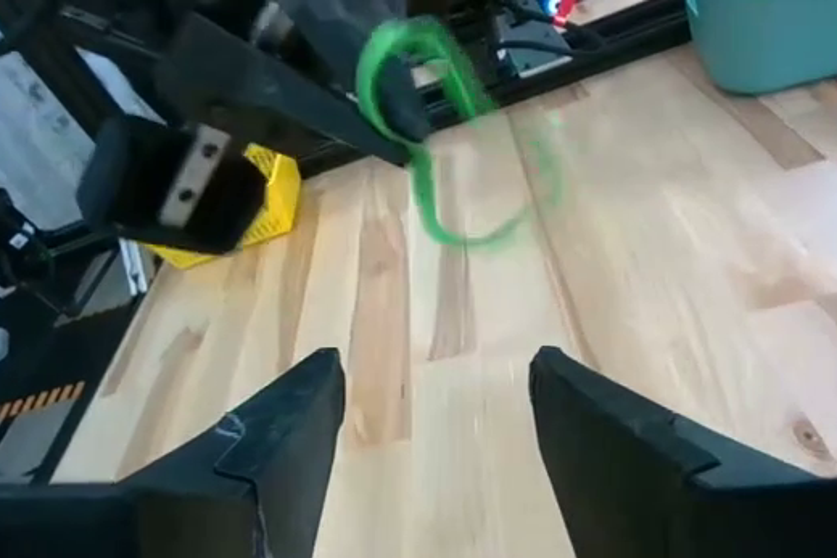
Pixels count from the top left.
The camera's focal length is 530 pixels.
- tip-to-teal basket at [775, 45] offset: right 23.6 cm, then up 8.3 cm, then forward 27.4 cm
